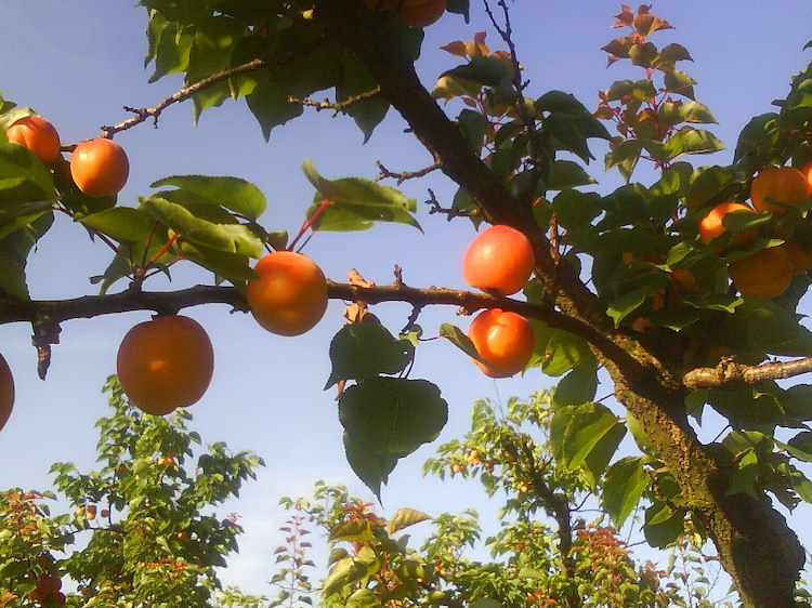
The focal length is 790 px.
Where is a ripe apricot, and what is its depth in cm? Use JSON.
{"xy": [166, 364], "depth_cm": 36.7}
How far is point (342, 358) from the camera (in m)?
0.430
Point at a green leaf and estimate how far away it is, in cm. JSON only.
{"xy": [203, 228], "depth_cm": 34.4}
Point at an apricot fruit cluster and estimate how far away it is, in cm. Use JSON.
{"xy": [500, 278], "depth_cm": 46.9}
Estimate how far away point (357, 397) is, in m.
0.443
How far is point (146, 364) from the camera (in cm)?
36.8
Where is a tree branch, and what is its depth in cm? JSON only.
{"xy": [208, 83], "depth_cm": 46.4}
